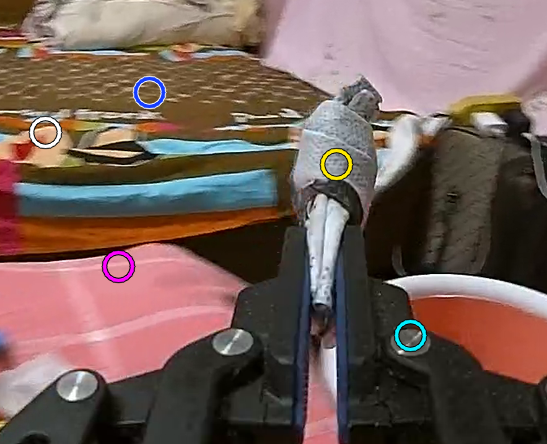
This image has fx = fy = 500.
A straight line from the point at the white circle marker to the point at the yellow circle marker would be 91.8 cm long.
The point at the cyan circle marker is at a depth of 8.2 cm.
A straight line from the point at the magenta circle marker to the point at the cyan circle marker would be 31.9 cm long.
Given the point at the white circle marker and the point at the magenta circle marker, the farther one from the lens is the point at the white circle marker.
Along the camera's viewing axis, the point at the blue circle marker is 133.1 cm out.
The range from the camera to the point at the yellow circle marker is 12.8 cm.
